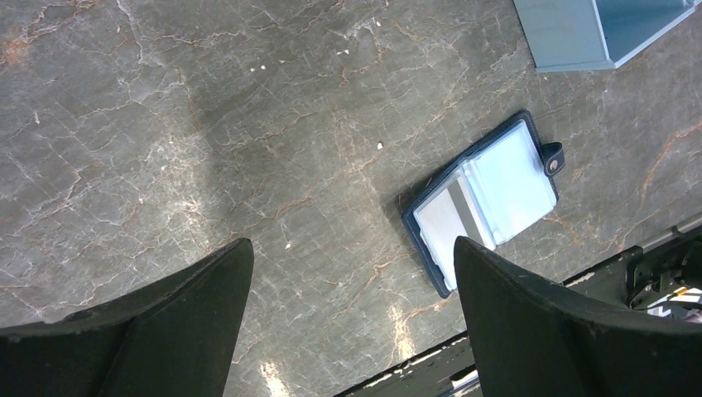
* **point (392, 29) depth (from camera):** 264 millimetres.
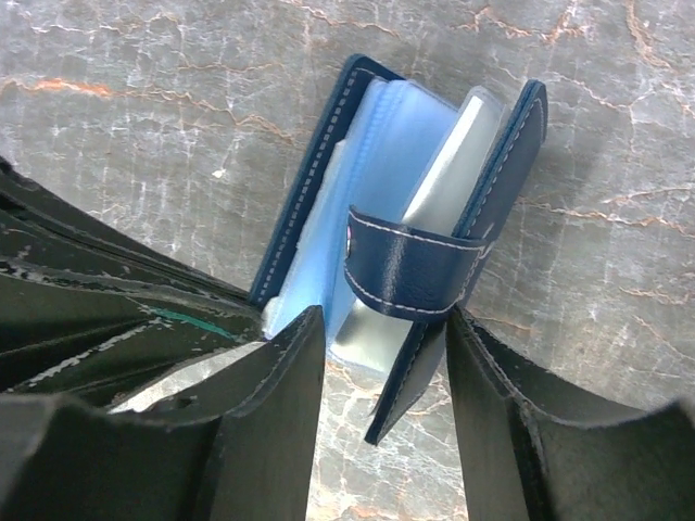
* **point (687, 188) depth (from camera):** 157 millimetres.
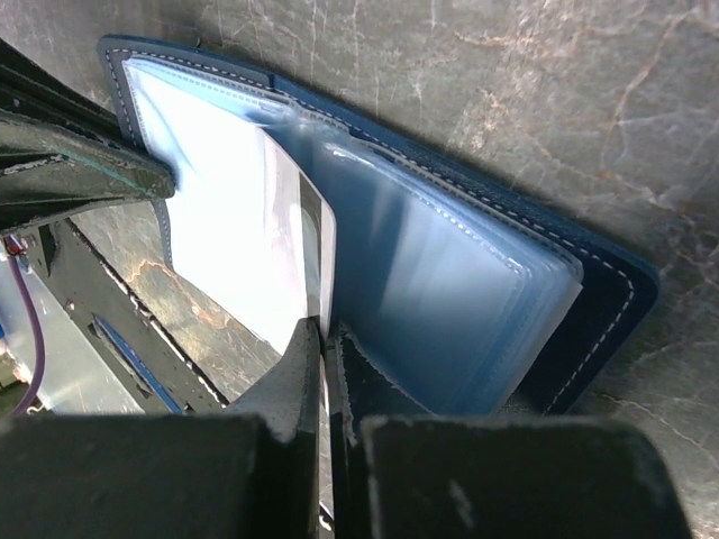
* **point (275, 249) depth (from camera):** 153 millimetres.
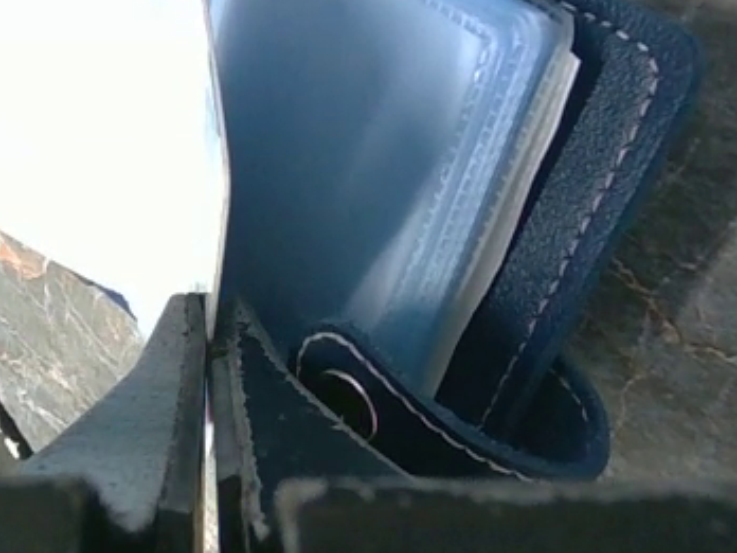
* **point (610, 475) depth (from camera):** 137 millimetres.
